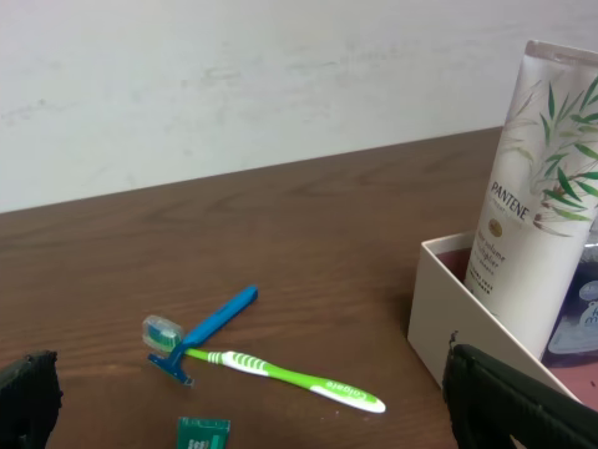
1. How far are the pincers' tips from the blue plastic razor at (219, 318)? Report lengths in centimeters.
25.0 centimeters
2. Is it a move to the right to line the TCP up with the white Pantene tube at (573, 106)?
yes
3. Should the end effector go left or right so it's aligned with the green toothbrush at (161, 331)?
left
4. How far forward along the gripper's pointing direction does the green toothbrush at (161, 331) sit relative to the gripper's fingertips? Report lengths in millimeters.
179 millimeters
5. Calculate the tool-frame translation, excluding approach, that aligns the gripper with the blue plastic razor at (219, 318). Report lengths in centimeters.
2.0 centimeters left, then 14.8 centimeters down
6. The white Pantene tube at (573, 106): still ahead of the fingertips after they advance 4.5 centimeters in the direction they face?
yes
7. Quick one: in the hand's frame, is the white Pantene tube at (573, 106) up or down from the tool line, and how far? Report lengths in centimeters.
4.2 centimeters up
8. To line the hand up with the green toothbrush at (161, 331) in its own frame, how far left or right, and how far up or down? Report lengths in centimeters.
6.5 centimeters left, then 14.3 centimeters down
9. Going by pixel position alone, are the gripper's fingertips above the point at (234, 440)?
yes
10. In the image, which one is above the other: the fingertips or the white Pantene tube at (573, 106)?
the white Pantene tube at (573, 106)
